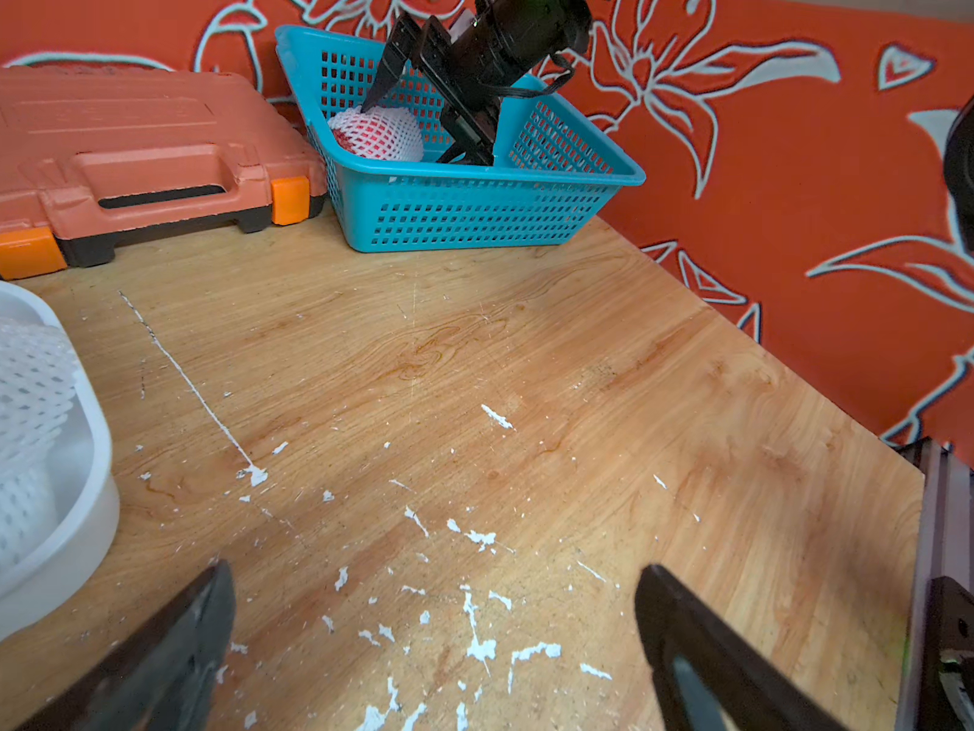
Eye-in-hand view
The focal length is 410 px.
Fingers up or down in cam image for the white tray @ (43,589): down
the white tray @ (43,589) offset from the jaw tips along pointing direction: 43 mm
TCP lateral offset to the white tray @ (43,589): left 157 mm
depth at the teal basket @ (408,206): 359 mm
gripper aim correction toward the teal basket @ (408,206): left 25 mm, up 33 mm
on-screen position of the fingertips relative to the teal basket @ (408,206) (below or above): below
